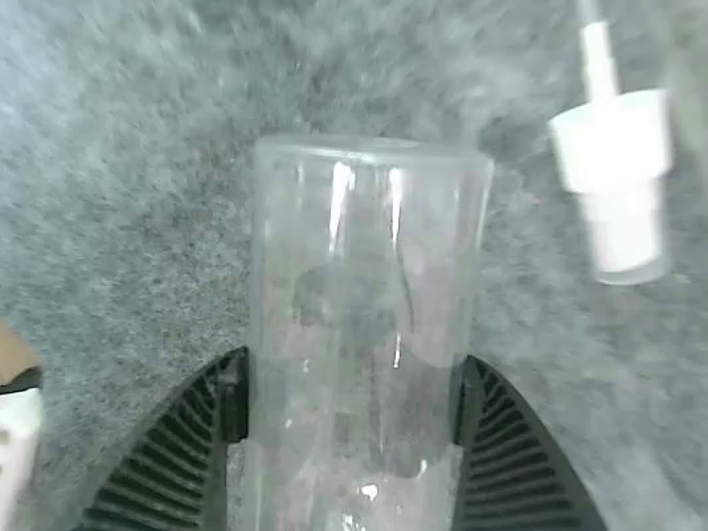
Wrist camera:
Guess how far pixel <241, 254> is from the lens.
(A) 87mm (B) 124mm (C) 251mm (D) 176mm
(D)
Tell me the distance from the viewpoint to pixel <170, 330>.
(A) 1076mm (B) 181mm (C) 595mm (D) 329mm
(B)
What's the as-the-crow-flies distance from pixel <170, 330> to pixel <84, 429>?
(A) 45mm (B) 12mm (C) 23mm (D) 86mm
(A)
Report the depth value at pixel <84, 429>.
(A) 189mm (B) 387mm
(A)
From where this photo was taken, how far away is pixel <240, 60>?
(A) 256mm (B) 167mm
(B)
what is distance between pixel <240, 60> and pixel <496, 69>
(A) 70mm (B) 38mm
(A)
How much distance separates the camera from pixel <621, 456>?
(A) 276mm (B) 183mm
(B)
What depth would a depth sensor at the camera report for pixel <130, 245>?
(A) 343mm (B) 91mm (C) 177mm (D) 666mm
(C)
